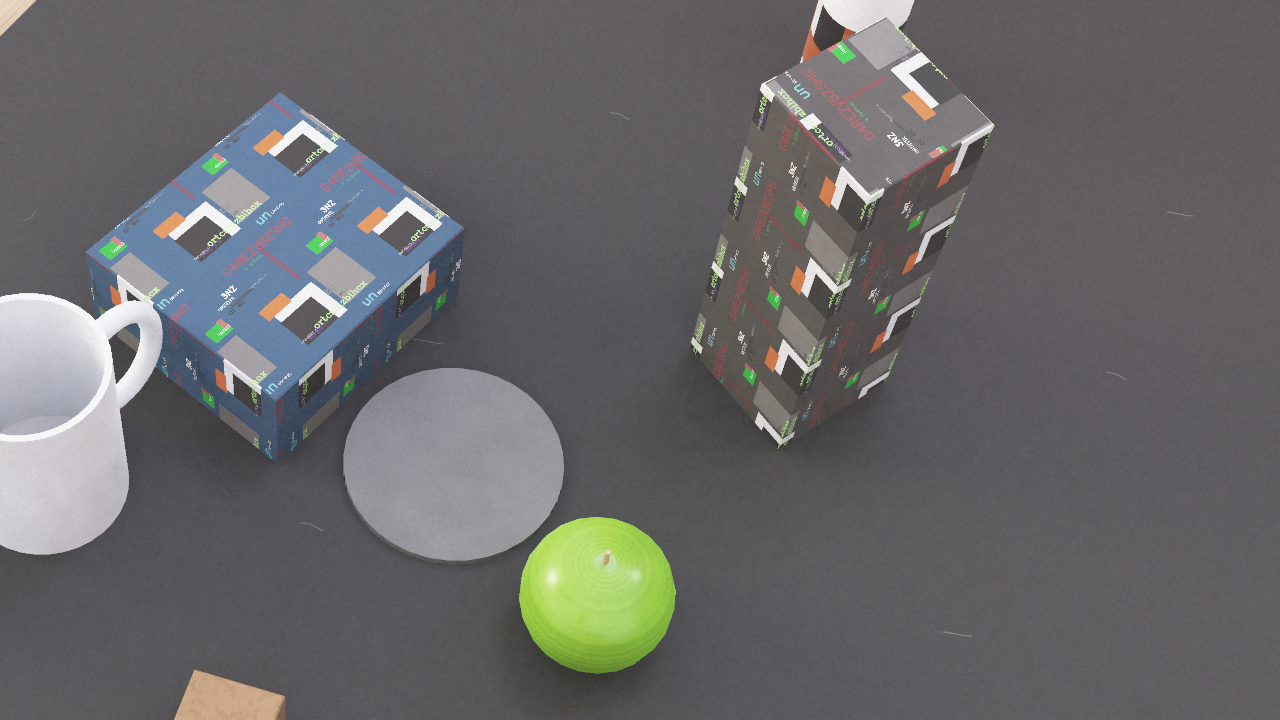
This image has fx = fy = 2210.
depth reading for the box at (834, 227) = 36.9 inches
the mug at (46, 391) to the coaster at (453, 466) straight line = 7.5 inches
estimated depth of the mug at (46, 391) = 40.1 inches
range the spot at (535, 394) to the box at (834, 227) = 8.2 inches
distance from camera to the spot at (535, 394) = 42.6 inches
